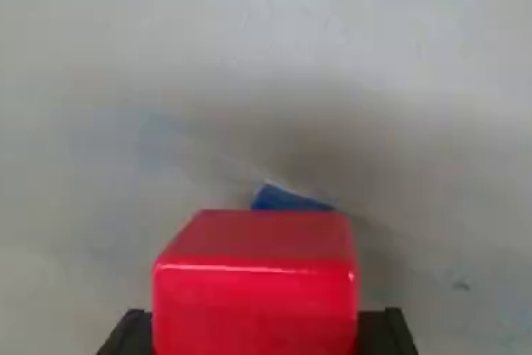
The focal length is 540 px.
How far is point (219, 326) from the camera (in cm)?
11.6
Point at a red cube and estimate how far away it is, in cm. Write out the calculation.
Pixel: (254, 330)
Opposite edges: (151, 313), (357, 320)
Apparent size = √((357 - 151)² + (320 - 313)²) = 206 px
Physical size ≈ 4.4 cm
Depth = focal length · physical size / apparent size = 540 · 4.4 / 206 = 11.5 cm
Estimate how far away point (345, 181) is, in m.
0.227
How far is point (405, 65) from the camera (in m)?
0.219
